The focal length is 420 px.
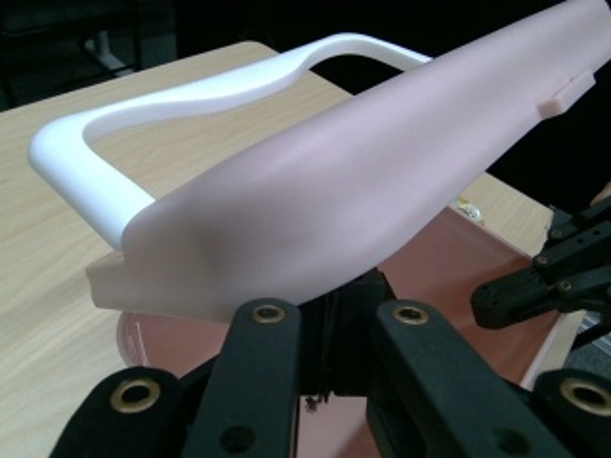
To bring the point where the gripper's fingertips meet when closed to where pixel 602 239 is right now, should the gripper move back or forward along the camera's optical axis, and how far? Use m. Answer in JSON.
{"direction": "forward", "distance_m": 0.126}

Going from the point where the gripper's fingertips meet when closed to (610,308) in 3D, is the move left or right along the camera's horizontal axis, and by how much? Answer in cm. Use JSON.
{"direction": "right", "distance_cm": 15.2}

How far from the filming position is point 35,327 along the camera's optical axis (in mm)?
296

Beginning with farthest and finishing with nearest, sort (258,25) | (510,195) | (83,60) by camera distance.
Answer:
1. (83,60)
2. (258,25)
3. (510,195)

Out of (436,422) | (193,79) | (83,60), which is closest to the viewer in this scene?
(436,422)

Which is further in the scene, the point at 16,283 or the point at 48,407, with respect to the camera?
the point at 16,283

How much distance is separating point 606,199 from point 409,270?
0.13m

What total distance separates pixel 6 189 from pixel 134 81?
0.797 feet

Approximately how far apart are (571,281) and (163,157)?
0.39 metres

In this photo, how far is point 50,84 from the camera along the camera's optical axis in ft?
5.06

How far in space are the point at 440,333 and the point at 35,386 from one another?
302 mm

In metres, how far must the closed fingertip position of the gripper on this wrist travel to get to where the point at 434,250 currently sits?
0.22

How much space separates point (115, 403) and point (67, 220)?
0.37m

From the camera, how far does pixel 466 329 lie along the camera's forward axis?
1.038 feet

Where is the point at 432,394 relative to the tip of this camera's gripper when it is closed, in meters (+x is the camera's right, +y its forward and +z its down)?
(0.014, -0.059, 0.014)

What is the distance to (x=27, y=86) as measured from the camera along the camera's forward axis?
1500 millimetres

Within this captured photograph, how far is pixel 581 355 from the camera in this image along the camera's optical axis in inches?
48.51

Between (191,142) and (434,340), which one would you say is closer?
(434,340)

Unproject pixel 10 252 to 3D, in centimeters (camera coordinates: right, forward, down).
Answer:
(-25.0, 33.4, 2.0)

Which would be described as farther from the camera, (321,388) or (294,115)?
(294,115)

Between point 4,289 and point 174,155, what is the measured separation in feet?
0.71

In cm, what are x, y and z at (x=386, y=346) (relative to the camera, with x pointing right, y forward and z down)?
(1.3, 6.9, 1.9)

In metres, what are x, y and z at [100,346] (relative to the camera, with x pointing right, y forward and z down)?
(-0.153, 0.298, 0.087)

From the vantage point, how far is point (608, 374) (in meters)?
1.20

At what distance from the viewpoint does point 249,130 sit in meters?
0.52

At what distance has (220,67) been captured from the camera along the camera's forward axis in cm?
61.6

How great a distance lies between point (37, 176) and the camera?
1.303 ft
